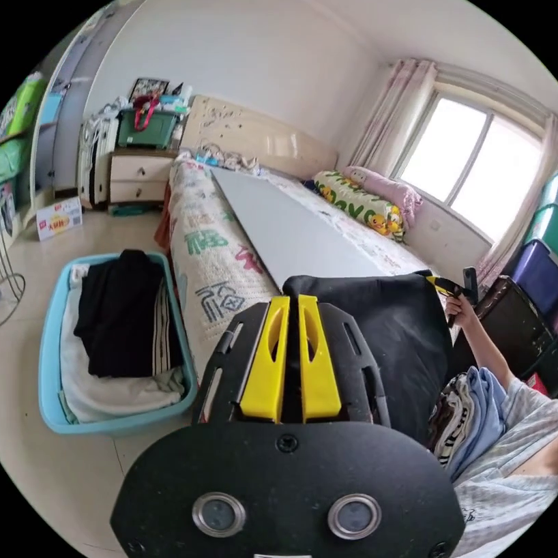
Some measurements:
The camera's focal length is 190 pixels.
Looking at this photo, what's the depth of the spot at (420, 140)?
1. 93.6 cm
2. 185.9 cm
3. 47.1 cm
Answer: 2
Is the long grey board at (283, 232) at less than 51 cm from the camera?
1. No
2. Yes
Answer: 1
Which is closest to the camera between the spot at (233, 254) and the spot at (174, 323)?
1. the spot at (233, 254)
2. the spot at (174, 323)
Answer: 1
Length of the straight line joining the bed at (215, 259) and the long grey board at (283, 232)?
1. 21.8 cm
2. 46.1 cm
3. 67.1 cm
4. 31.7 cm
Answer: 4
